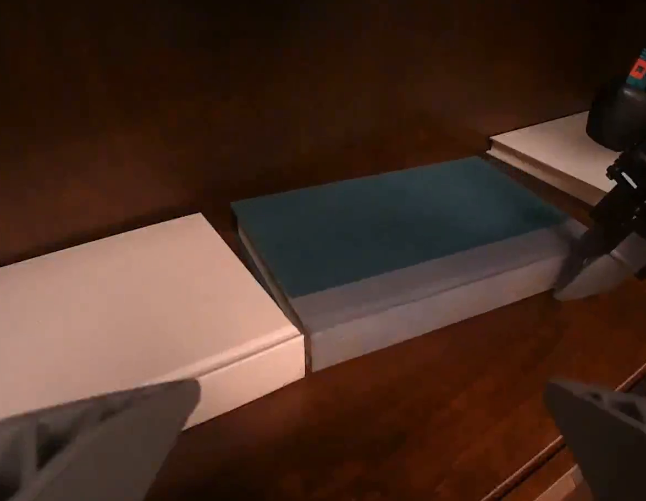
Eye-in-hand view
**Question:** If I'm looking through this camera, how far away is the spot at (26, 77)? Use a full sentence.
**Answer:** The camera is separated from the spot at (26, 77) by 306 mm.

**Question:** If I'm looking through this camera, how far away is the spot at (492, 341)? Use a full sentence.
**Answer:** The camera is separated from the spot at (492, 341) by 337 mm.

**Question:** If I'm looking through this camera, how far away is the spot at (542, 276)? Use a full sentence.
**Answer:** The camera is separated from the spot at (542, 276) by 367 mm.

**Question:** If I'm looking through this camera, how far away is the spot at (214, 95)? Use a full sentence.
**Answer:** The camera is separated from the spot at (214, 95) by 378 mm.

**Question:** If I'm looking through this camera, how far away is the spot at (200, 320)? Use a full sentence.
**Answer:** The camera is separated from the spot at (200, 320) by 304 mm.

